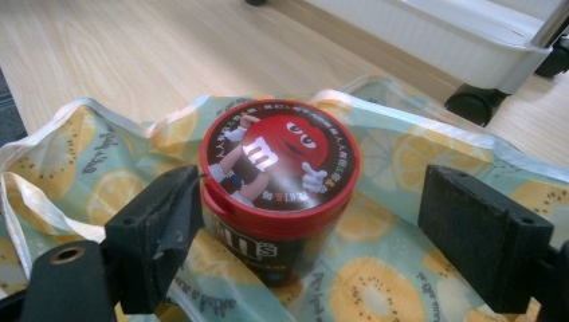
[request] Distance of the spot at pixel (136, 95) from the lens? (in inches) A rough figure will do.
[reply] Approximately 10 inches.
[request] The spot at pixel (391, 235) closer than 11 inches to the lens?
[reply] Yes.
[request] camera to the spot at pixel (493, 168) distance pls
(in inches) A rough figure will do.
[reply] Approximately 6 inches.
